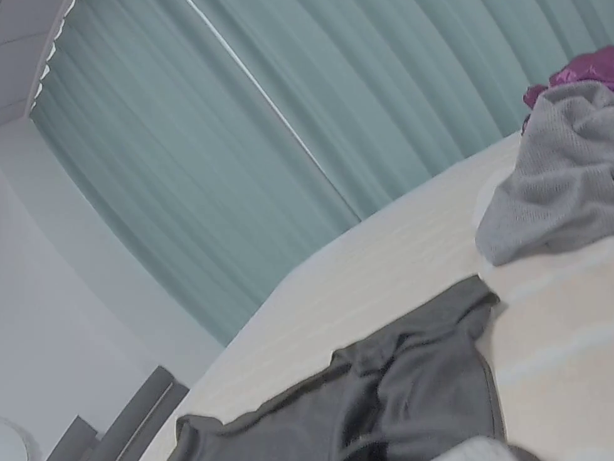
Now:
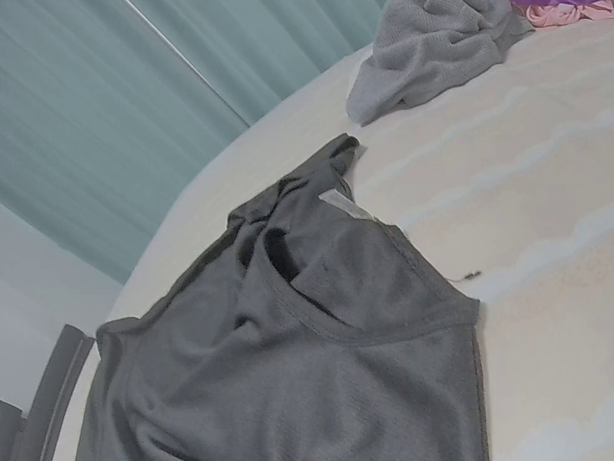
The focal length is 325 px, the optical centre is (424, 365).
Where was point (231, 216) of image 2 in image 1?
[336, 354]
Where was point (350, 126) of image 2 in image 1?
[478, 261]
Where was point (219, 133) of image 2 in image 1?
[330, 221]
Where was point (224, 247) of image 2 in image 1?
[324, 381]
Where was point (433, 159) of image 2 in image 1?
[609, 359]
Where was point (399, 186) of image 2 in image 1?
[564, 393]
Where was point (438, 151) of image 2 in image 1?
out of view
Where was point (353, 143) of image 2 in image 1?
[491, 298]
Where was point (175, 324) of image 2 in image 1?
[258, 456]
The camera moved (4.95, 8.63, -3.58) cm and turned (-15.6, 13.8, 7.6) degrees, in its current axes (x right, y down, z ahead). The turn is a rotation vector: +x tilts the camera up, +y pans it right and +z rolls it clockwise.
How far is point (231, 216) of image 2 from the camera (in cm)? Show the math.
Same point in image 1: (336, 354)
Lens distortion: too large to triangulate
Estimated depth: about 30.3 cm
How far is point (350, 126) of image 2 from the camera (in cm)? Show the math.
Same point in image 1: (478, 261)
Lens distortion: too large to triangulate
Estimated depth: about 32.6 cm
